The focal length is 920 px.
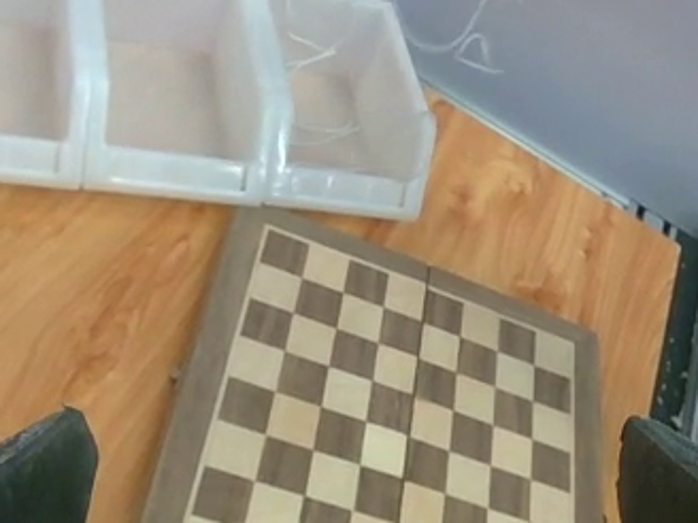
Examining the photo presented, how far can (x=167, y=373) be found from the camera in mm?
562

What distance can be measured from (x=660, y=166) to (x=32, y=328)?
2.021ft

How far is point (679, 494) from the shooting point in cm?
11.9

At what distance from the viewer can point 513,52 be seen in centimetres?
87.3

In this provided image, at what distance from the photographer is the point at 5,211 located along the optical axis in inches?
23.06

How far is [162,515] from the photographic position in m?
0.481

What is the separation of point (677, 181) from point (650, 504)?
825 mm

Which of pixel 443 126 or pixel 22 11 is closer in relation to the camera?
pixel 22 11

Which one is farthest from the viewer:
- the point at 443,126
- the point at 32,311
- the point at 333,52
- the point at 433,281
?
the point at 443,126

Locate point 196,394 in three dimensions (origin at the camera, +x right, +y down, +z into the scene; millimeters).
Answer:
(-88, 78, 533)

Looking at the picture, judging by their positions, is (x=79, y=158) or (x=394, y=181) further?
(x=394, y=181)

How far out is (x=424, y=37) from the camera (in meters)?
0.897

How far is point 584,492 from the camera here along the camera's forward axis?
59.8 cm

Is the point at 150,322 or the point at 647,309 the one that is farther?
the point at 647,309

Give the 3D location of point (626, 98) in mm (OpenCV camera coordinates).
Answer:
(258, -150, 863)

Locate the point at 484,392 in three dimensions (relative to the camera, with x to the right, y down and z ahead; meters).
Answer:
(0.091, 0.089, 0.616)

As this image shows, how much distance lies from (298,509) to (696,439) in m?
0.355

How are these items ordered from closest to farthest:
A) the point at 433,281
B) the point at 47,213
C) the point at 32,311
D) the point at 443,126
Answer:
the point at 32,311 < the point at 47,213 < the point at 433,281 < the point at 443,126

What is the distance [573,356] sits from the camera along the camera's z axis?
0.669 meters

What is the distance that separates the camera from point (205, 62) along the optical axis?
2.399ft

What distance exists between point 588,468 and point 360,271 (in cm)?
20.5

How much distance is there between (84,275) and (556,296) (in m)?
0.369

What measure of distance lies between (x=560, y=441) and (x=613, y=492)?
60 mm
